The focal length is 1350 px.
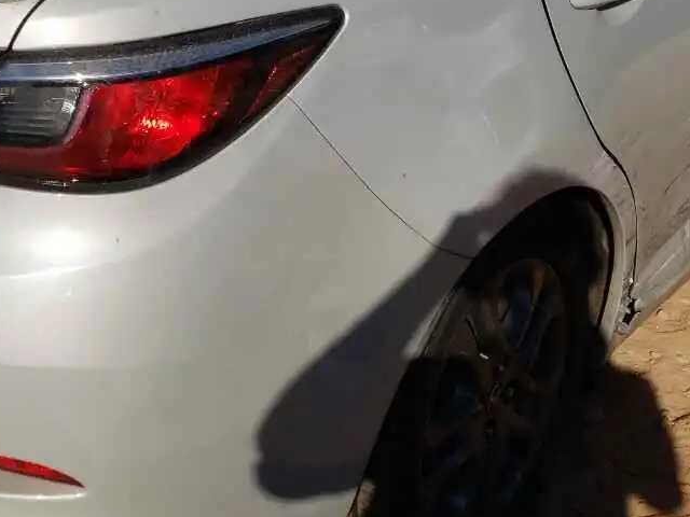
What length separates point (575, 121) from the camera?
2.21 meters

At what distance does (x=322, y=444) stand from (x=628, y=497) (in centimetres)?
107

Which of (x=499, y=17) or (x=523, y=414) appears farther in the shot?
(x=523, y=414)

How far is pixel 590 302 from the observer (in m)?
2.57

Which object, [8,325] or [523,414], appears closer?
[8,325]

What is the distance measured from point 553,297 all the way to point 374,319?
0.65 metres

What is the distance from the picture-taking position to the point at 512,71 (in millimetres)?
2055

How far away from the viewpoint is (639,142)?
245 centimetres

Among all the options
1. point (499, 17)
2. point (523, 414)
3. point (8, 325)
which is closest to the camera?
point (8, 325)

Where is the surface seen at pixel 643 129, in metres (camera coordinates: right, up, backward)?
(0.53, 0.23, -2.44)

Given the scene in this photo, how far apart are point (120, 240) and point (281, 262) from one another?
228 millimetres

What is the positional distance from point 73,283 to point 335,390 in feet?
1.44

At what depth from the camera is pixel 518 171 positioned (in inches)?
82.0

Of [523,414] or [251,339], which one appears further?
[523,414]

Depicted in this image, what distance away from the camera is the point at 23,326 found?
1.64 metres

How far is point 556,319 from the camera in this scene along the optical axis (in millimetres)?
2511

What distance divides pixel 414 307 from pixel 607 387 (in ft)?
4.23

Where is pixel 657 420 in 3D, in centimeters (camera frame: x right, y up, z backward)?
(67, -34, -303)

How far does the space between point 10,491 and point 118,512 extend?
0.47 feet

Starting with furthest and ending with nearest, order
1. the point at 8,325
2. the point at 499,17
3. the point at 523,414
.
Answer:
the point at 523,414 → the point at 499,17 → the point at 8,325

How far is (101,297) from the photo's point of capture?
5.39ft

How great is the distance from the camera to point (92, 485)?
175cm

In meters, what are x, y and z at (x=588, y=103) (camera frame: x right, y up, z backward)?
(0.40, 0.26, -2.24)
